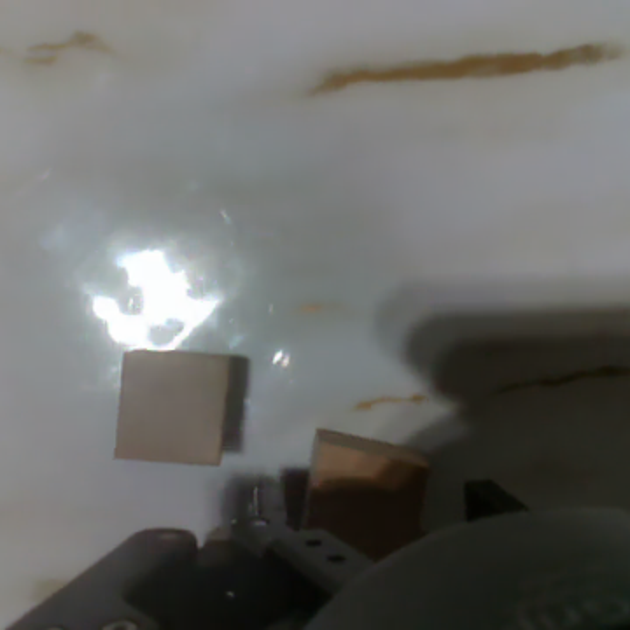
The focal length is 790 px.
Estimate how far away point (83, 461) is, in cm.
24.5
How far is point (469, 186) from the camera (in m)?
0.238
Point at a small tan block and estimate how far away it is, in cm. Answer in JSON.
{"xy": [174, 382], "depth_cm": 21.3}
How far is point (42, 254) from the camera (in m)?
0.245
